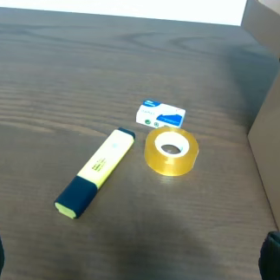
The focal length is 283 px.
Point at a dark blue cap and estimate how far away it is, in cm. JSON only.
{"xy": [77, 194], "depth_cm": 24.8}
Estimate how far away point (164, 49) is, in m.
0.476
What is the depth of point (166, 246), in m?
0.236
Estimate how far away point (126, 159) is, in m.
0.300
